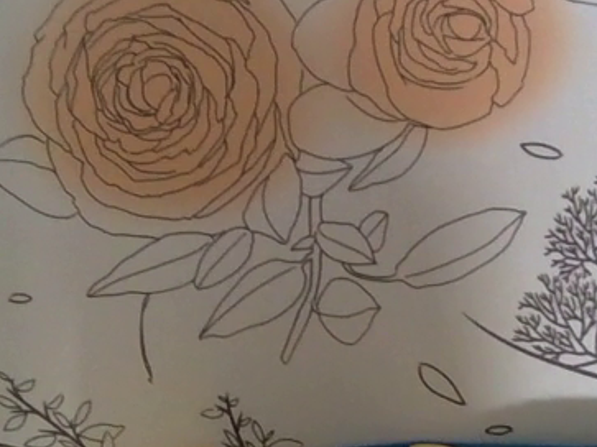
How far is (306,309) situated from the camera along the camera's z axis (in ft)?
0.31

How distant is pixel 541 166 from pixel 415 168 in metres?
0.02

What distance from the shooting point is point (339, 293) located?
94 mm

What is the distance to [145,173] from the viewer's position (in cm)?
9.3

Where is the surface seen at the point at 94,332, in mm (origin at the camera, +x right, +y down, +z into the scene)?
(-30, 16, 94)

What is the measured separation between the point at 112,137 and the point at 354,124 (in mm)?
35

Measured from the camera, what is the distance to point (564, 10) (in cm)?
9.3

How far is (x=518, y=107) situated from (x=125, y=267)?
62 millimetres

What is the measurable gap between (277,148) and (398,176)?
0.02 meters

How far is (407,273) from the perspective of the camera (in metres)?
0.09

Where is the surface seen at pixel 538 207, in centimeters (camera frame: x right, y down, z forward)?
(3.5, -0.2, 9.4)

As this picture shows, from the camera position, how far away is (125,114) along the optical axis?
9.3 centimetres

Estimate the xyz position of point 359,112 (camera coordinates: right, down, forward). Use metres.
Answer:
(0.009, -0.016, 0.093)

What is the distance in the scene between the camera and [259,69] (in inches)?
3.67

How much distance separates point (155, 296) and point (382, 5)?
5.4 cm

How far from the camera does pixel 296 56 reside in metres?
0.09

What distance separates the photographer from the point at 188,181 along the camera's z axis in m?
0.09
